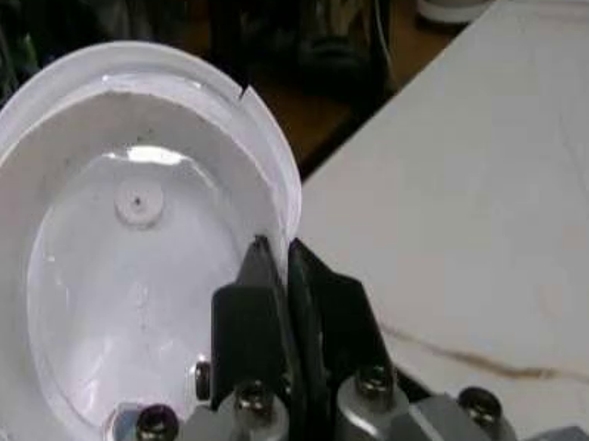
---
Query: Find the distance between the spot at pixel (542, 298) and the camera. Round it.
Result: 0.30m.
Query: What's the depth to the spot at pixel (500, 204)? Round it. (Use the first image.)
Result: 0.36m.
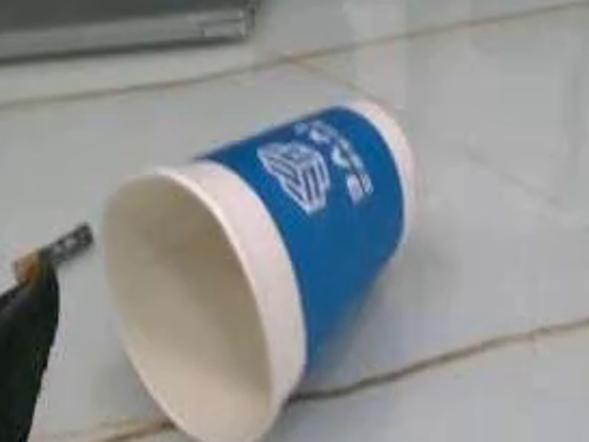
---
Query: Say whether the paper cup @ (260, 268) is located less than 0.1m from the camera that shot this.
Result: No.
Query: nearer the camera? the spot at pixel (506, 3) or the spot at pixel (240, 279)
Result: The spot at pixel (240, 279).
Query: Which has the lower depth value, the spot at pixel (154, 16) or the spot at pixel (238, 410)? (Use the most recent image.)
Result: The spot at pixel (238, 410).
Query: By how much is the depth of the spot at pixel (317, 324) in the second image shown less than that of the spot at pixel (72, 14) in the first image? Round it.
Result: 1.59m.
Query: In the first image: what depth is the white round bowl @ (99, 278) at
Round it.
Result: 0.15m.
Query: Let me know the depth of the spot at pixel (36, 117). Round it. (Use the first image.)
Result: 0.14m.
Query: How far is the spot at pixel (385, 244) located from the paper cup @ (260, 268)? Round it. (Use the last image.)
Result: 0.08m.
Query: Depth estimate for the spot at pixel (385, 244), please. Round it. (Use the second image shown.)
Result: 0.28m.
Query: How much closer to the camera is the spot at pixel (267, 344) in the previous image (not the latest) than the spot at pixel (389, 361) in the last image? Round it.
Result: 0.18m.
